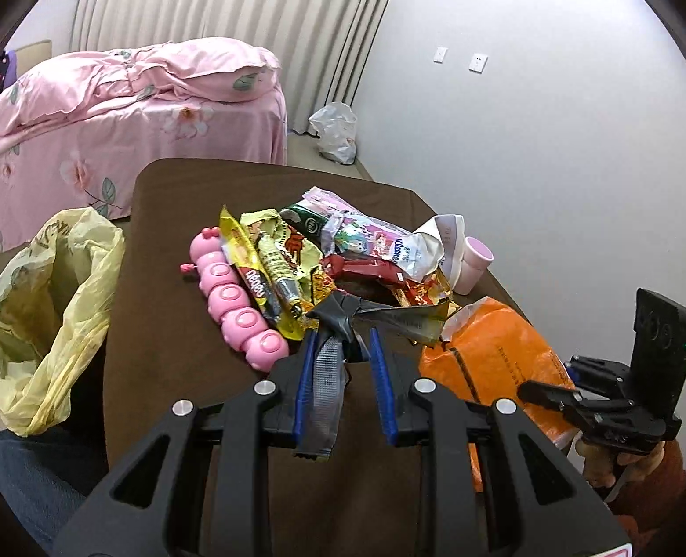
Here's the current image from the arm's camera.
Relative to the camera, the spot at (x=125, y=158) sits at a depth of 15 in.
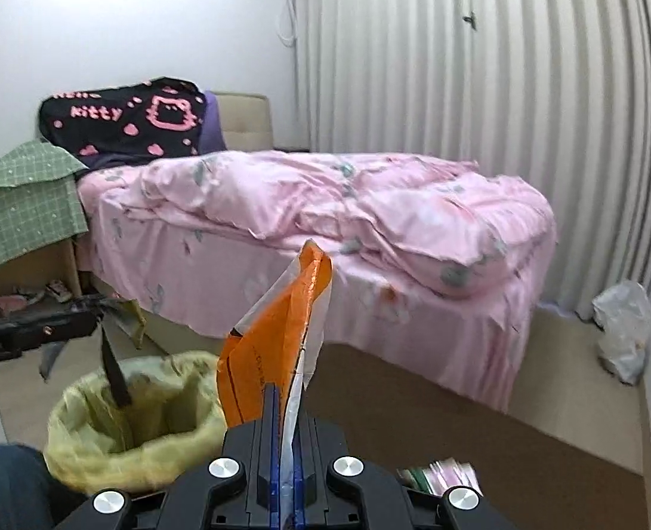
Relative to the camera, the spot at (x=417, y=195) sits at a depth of 24 in.
